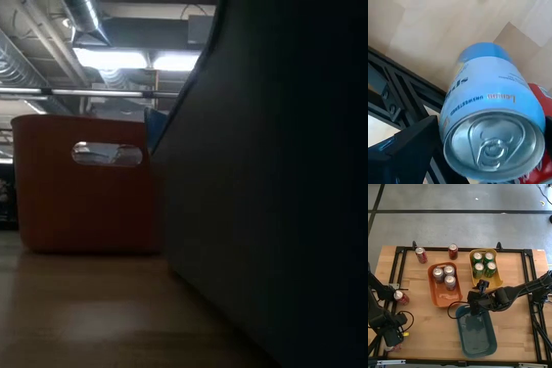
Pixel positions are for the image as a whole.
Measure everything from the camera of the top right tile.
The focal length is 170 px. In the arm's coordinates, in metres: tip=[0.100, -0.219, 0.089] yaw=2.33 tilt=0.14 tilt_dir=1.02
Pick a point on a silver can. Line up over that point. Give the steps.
Silver can: pixel (491, 128)
Spot straight below the gripper: (484, 122)
Error right in the picture ~ 0.000 m
Error up in the picture ~ 0.013 m (measured parallel to the ground, though from here the point appears below the landing spot)
Picture right, in the arm's axes = (cos(yaw), sin(yaw)) = (cos(2.33), sin(2.33)) = (-0.688, 0.725)
Picture up, in the arm's axes = (-sin(yaw), cos(yaw)) = (-0.725, -0.688)
Move = error right * picture right + error up * picture up = 0.000 * (-0.688, 0.725) + 0.013 * (-0.725, -0.688) = (-0.009, -0.009) m
Goal = tip + move = (0.100, -0.219) + (-0.009, -0.009) = (0.091, -0.228) m
Distance to move = sqrt((-0.009)**2 + (-0.009)**2) = 0.013 m
Lined up to begin with (within 0.02 m)? 0.013 < 0.02, so yes
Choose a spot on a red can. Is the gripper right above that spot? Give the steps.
Red can: pixel (549, 109)
Spot straight below the gripper: (484, 122)
Error right in the picture ~ 0.060 m
Error up in the picture ~ -0.011 m (measured parallel to the ground, though from here the point appears above the landing spot)
Picture right, in the arm's axes = (cos(yaw), sin(yaw)) = (cos(2.33), sin(2.33)) = (-0.688, 0.725)
Picture up, in the arm's axes = (-sin(yaw), cos(yaw)) = (-0.725, -0.688)
Move = error right * picture right + error up * picture up = 0.060 * (-0.688, 0.725) + (-0.011) * (-0.725, -0.688) = (-0.033, 0.051) m
Goal = tip + move = (0.100, -0.219) + (-0.033, 0.051) = (0.067, -0.168) m
Distance to move = sqrt((-0.033)**2 + 0.051**2) = 0.061 m
Lined up (within 0.02 m)? 0.061 >= 0.02, so no
